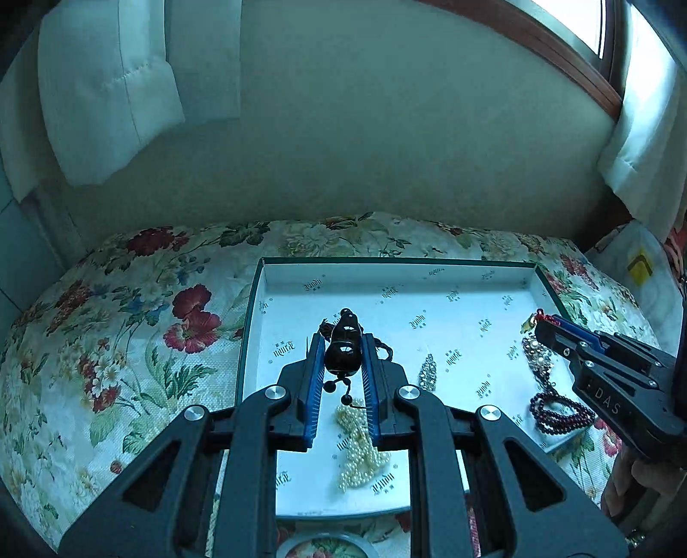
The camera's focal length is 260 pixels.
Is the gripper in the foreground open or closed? It is mostly closed, with its jaws around a shiny black object.
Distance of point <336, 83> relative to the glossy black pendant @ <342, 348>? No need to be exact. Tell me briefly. Best guess: 32 cm.
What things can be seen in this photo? A shallow white tray with beaded jewelry, a shiny black item, two grippers, a floral cloth, curtains, part of a window and part of a hand are in view.
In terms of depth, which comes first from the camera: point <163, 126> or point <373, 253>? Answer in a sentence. It's point <163, 126>.
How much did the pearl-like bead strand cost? Can't tell from the photo.
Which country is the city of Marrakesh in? Morocco
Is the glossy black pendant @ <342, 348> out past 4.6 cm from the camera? yep
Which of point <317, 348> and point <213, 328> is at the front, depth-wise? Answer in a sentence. Pretty sure it's point <317, 348>.
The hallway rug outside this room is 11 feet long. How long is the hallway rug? The hallway rug is 11 feet long.
